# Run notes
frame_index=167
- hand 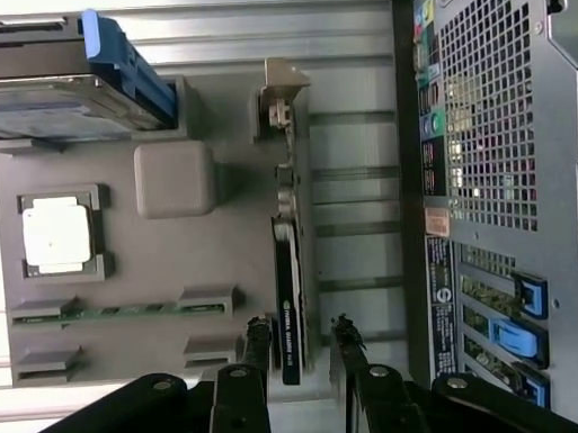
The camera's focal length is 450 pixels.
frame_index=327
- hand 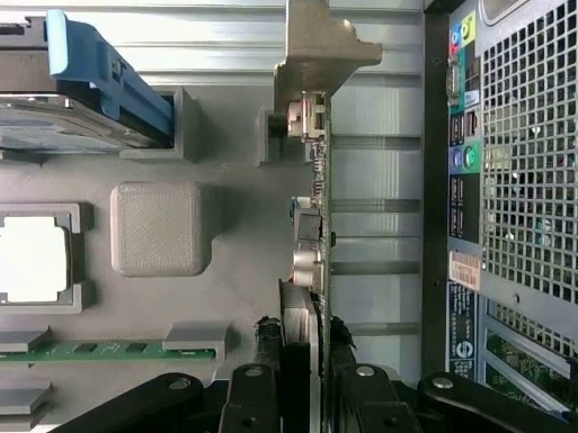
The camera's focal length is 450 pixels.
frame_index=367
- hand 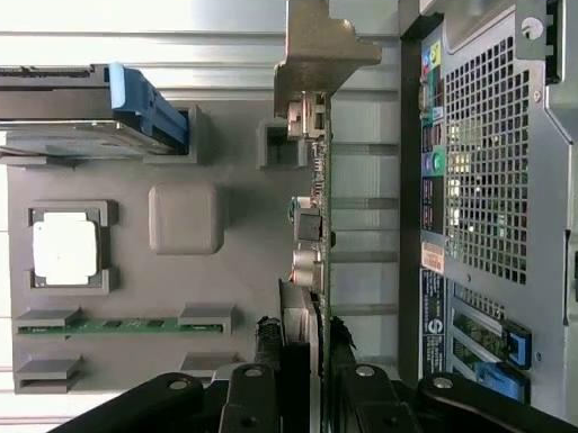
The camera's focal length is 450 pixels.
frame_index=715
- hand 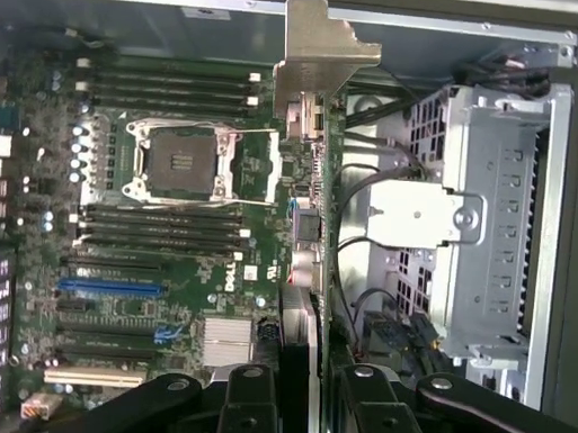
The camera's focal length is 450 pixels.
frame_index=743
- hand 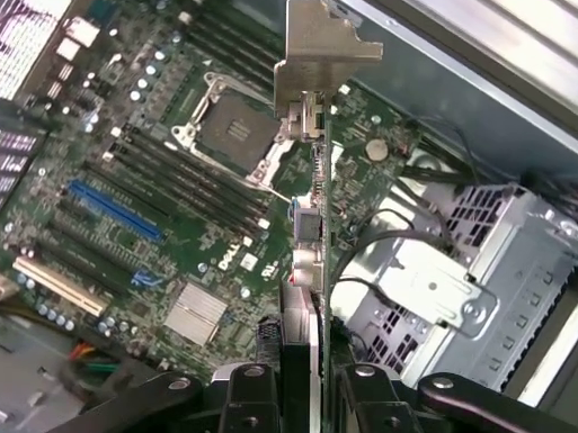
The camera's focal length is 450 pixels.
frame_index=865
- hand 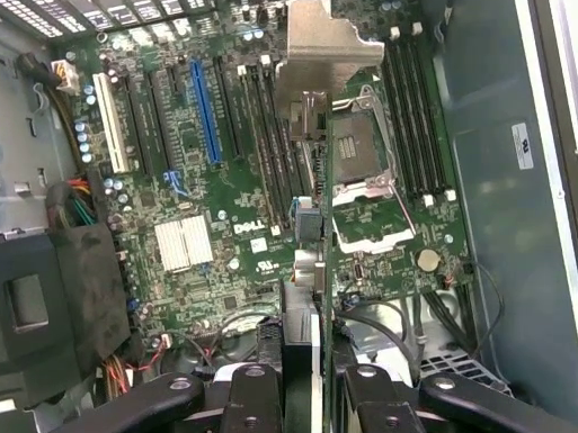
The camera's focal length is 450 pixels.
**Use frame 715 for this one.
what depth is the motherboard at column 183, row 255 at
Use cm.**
39.9 centimetres

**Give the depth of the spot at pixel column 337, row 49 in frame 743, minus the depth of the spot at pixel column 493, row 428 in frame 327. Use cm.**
2.5 centimetres

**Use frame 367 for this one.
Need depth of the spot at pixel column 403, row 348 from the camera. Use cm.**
32.1 centimetres

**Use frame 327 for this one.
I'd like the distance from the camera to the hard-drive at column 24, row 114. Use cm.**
13.7 centimetres

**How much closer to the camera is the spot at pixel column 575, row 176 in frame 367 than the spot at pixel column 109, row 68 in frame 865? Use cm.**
22.0 centimetres

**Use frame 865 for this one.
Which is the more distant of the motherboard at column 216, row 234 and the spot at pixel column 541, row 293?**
the motherboard at column 216, row 234

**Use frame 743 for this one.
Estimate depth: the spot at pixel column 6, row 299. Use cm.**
37.4 centimetres

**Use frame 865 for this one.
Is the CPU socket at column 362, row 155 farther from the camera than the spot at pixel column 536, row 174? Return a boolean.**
true

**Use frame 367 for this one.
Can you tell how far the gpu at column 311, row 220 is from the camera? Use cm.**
14.8 centimetres

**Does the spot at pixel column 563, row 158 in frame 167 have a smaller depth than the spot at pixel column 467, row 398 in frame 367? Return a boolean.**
false

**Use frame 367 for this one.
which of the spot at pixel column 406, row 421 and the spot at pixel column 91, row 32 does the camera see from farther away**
the spot at pixel column 91, row 32

